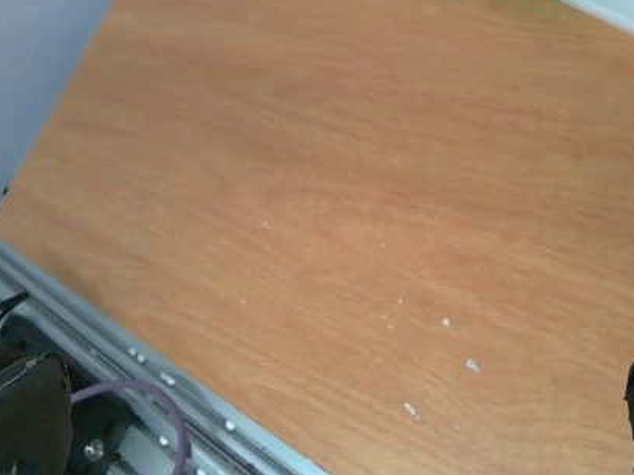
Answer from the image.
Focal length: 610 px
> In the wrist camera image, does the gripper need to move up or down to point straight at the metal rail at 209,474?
Shift down, then it points at the metal rail at 209,474.
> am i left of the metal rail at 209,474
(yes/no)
No
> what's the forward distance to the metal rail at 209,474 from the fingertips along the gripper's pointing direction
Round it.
21 centimeters along the approach axis.
